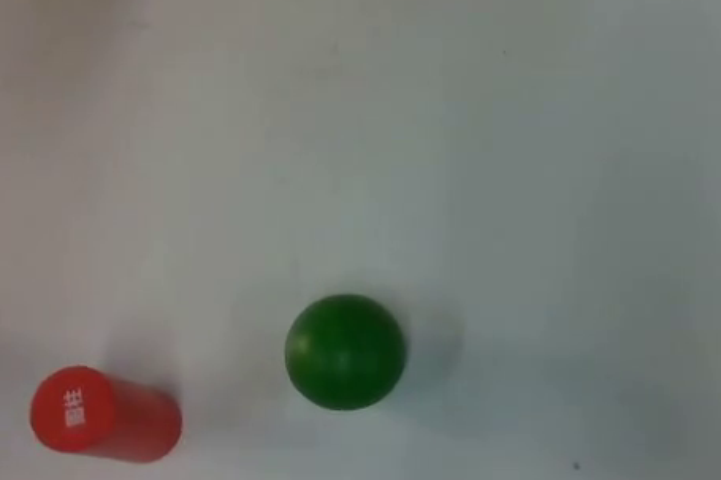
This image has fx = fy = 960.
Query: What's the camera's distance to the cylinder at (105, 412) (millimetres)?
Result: Roughly 319 mm.
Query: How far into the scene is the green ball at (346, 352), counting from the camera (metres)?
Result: Roughly 0.342 m.
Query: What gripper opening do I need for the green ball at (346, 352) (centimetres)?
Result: Roughly 4.4 cm.
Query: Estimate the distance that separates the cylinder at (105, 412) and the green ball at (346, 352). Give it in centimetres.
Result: Roughly 8.1 cm.
